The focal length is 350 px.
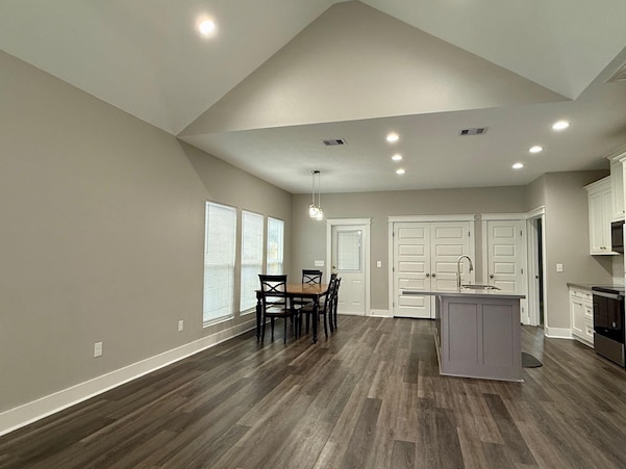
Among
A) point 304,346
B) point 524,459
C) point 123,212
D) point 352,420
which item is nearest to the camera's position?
point 524,459

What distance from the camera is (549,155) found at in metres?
4.74

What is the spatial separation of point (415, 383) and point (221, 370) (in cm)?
211

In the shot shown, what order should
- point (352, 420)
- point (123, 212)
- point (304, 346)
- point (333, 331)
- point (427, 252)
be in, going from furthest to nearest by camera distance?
point (427, 252), point (333, 331), point (304, 346), point (123, 212), point (352, 420)

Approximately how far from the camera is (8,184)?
2.60 m

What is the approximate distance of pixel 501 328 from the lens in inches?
144

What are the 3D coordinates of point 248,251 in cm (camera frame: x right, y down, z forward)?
(-114, 30, 614)

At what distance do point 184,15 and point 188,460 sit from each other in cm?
351

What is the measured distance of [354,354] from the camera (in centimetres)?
457

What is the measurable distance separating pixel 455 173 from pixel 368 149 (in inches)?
82.8

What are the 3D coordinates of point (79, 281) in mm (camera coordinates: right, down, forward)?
(-2091, 421, 3128)

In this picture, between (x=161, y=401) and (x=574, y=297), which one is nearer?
(x=161, y=401)

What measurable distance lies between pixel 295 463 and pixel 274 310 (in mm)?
3225

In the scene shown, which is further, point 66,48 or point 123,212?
point 123,212

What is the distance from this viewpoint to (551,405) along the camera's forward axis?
3.03m

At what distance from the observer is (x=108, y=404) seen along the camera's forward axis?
9.93 feet

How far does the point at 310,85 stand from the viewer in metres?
3.71

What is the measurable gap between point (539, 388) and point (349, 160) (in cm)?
356

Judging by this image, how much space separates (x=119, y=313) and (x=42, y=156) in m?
1.61

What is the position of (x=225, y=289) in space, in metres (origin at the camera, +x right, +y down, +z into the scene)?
(-1.37, 0.86, 5.43)

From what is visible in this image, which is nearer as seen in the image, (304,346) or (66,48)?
(66,48)

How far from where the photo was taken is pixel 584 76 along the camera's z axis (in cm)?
279

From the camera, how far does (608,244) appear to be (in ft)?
16.0
